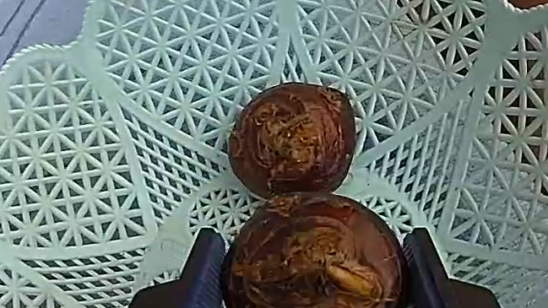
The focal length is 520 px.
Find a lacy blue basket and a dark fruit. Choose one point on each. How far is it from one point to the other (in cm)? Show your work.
Lacy blue basket: pixel (500, 129), depth: about 14.9 cm
Dark fruit: pixel (312, 267), depth: about 10.0 cm
Gap in the image plane: about 6.2 cm
Depth gap = 14.9 - 10.0 = 4.9 cm
Total distance = sqrt(gap in the image plane^2 + depth gap^2) = sqrt(6.2^2 + 4.9^2) = 7.9 cm
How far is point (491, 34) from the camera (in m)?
0.149
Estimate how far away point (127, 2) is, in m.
0.170
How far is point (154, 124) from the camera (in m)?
0.181
